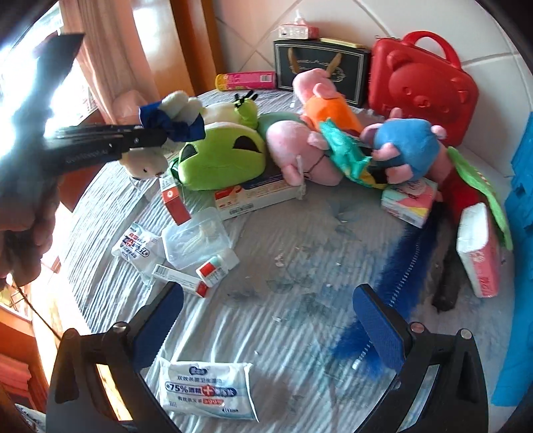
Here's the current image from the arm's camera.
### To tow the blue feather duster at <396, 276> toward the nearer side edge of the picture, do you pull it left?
no

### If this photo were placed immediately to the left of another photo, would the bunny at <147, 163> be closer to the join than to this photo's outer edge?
no

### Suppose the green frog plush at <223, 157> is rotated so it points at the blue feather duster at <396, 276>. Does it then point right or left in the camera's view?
right

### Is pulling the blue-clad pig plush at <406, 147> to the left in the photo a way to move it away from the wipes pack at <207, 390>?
no

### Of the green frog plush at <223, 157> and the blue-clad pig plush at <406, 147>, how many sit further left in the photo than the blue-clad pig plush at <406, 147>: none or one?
one

